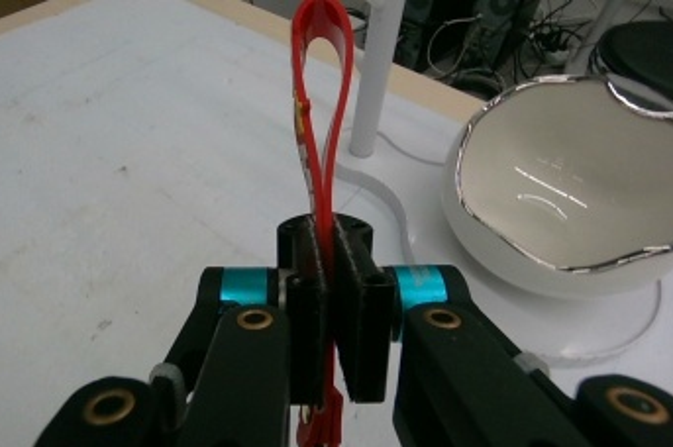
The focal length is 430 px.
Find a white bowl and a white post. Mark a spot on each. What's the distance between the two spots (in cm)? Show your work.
White bowl: pixel (566, 198), depth: about 29.0 cm
White post: pixel (385, 53), depth: about 28.1 cm
Offset in the image plane: about 15.8 cm
Depth offset = 29.0 - 28.1 = 0.9 cm
Distance = sqrt(offset in the image plane^2 + depth offset^2) = sqrt(15.8^2 + 0.9^2) = 15.8 cm
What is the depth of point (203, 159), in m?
0.37
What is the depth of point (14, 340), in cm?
26.5
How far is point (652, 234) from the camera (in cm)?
24.8
